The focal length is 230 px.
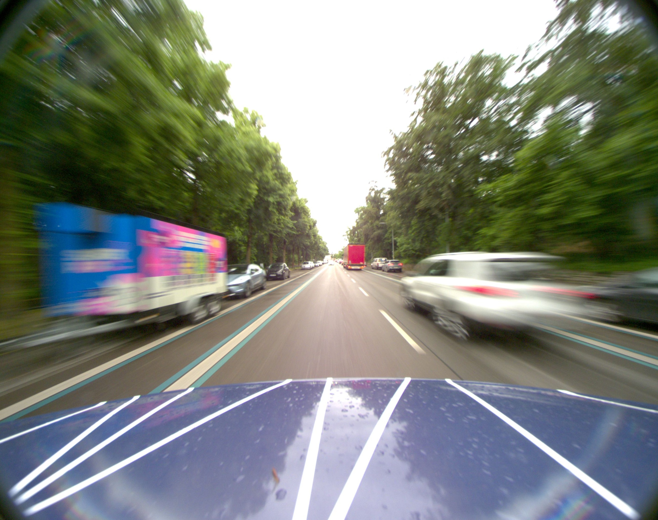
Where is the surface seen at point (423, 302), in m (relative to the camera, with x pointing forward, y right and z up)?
(5.53, 2.22, -0.95)

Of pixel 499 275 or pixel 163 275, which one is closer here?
pixel 499 275

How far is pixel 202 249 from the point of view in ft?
22.2

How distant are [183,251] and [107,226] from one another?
1.59 meters

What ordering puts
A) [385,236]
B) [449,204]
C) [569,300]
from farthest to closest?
[385,236] > [449,204] > [569,300]

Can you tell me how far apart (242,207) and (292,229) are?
20.4 m

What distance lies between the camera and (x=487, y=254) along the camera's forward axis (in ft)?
57.8

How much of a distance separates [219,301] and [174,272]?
2116mm

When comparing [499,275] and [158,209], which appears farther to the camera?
[158,209]

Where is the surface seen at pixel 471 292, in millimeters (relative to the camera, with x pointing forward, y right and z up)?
(3942, 2414, -508)

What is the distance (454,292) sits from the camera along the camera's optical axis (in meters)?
4.31

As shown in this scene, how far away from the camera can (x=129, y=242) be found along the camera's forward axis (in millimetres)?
4492

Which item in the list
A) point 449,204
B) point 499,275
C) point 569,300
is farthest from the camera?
point 449,204

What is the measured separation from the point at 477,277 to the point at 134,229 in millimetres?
6432

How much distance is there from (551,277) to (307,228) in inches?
1299

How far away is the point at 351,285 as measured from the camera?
14.8 meters

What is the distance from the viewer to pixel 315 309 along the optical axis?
7.96 m

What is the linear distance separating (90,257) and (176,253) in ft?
4.80

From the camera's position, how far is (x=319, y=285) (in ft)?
51.0

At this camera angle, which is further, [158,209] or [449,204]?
[449,204]

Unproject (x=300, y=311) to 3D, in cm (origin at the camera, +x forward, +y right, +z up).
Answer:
(778, -99, -163)

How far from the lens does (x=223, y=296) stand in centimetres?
780

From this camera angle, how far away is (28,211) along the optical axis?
5709 mm
